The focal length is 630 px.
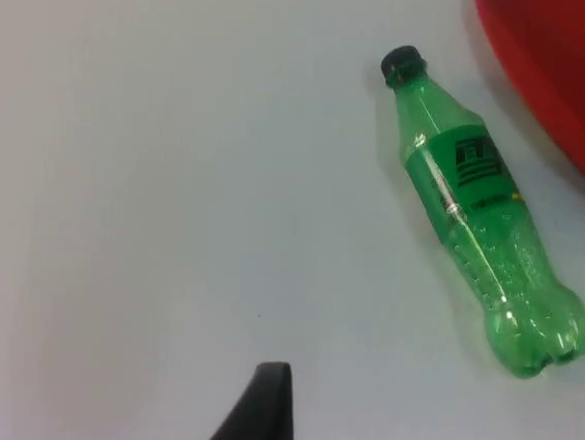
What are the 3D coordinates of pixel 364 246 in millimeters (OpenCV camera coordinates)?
(49, 19, 434)

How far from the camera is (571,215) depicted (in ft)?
1.441

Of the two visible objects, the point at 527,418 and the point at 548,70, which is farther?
the point at 548,70

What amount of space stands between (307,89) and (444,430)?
0.263 meters

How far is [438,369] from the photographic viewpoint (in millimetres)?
400

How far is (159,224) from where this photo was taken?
0.445 m

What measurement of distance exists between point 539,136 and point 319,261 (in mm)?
189

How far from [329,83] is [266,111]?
2.13 inches

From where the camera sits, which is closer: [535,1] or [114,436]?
[114,436]

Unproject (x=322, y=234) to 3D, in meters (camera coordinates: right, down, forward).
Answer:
(0.021, 0.010, 0.439)

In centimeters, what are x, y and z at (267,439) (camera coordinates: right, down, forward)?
(-0.3, 3.0, 8.6)

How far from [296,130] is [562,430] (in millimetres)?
268

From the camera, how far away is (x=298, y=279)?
0.426 m

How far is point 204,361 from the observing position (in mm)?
405

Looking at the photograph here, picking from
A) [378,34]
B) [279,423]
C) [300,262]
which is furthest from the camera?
[378,34]

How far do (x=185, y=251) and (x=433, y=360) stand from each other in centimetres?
18.0

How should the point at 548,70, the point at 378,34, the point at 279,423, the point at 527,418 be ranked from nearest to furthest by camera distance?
the point at 279,423
the point at 527,418
the point at 548,70
the point at 378,34

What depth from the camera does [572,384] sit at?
1.294 ft

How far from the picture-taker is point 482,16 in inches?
19.21

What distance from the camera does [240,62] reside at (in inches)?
19.63

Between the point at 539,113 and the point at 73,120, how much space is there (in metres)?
0.338

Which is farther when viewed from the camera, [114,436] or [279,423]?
[114,436]

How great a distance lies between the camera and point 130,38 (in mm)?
510
